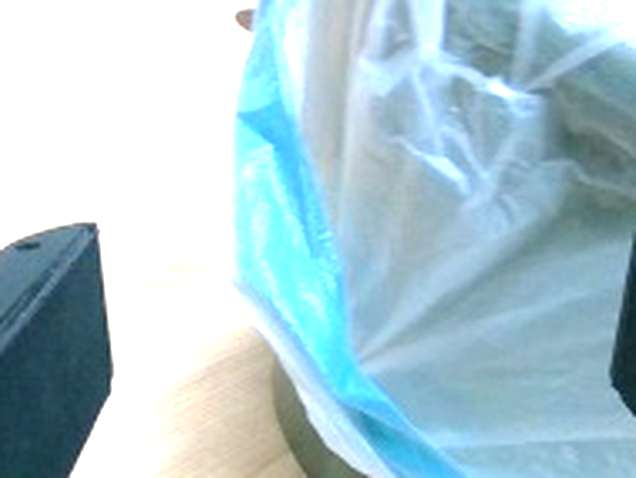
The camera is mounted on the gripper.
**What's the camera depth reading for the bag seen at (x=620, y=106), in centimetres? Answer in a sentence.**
The bag seen at (x=620, y=106) has a depth from the camera of 12.8 centimeters.

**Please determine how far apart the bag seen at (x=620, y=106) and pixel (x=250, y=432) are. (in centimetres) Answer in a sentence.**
Between the bag seen at (x=620, y=106) and pixel (x=250, y=432), the distance is 19.8 centimeters.

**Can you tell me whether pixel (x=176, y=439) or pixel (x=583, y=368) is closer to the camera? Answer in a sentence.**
In the comparison between pixel (x=176, y=439) and pixel (x=583, y=368), the closer to the camera is pixel (x=583, y=368).

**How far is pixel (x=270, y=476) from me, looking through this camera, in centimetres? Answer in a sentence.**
From the lens, pixel (x=270, y=476) is about 26.8 centimeters away.

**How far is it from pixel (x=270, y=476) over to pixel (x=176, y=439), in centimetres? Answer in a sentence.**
The direct distance between pixel (x=270, y=476) and pixel (x=176, y=439) works out to 3.8 centimeters.

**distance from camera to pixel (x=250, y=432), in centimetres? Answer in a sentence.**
Along the camera's viewing axis, pixel (x=250, y=432) is 28.1 centimeters out.

